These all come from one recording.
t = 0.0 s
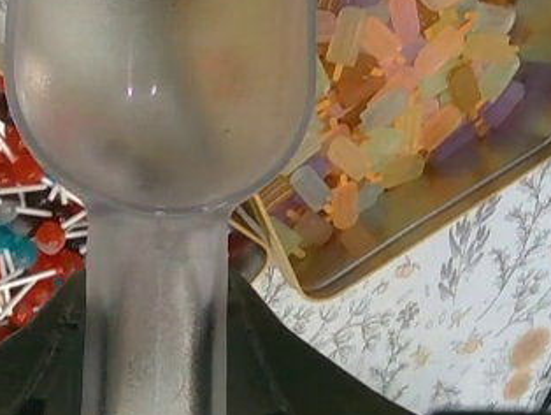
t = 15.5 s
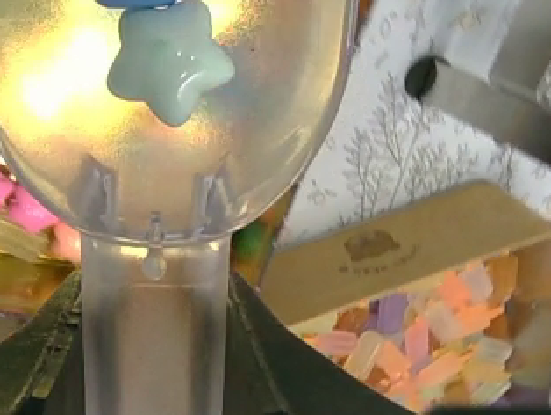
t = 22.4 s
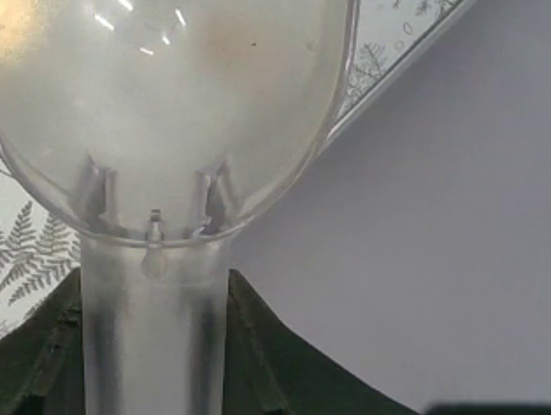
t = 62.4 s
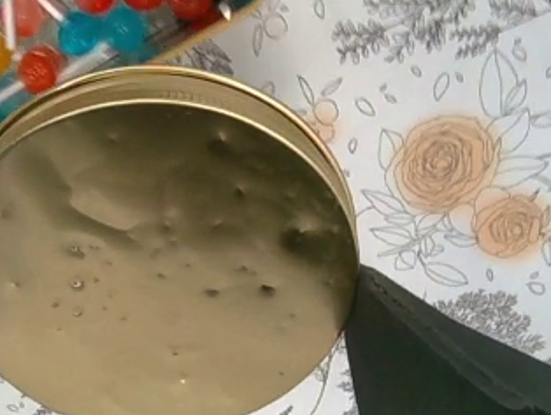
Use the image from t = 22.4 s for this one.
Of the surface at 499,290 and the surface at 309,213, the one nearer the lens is the surface at 499,290.
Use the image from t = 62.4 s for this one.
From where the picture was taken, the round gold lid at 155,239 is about 0.13 meters away.
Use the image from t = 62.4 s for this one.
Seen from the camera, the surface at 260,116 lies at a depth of 0.12 meters.
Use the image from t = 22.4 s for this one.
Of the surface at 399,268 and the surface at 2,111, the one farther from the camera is the surface at 399,268.
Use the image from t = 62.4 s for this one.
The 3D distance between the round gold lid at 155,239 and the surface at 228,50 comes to 0.13 meters.
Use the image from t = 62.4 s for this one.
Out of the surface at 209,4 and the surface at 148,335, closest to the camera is the surface at 148,335.
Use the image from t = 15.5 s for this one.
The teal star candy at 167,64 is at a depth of 0.09 meters.
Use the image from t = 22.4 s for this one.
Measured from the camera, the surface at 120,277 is 0.10 meters away.
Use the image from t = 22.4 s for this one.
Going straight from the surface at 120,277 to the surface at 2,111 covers 0.03 meters.
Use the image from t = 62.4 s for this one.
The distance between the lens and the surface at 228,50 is 0.24 meters.
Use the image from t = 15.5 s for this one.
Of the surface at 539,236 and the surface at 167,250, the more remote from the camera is the surface at 539,236.
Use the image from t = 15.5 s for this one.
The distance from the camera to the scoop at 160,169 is 0.10 meters.
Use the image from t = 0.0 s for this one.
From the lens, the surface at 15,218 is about 0.30 meters away.
